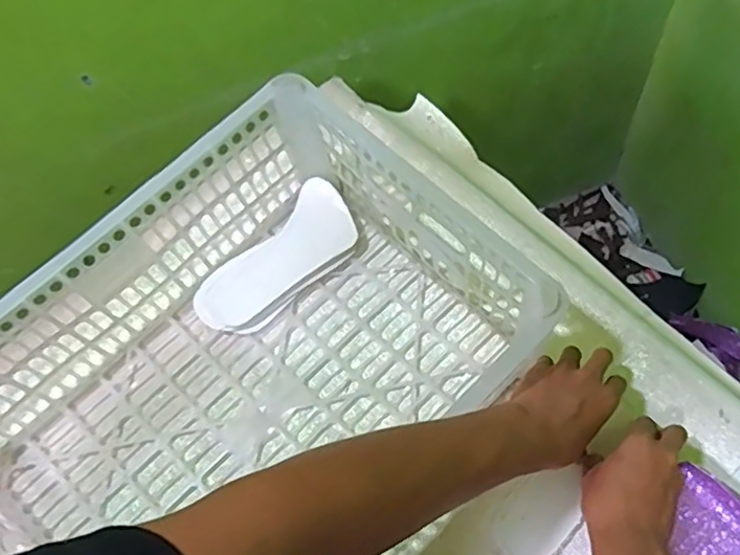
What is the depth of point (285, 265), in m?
0.63
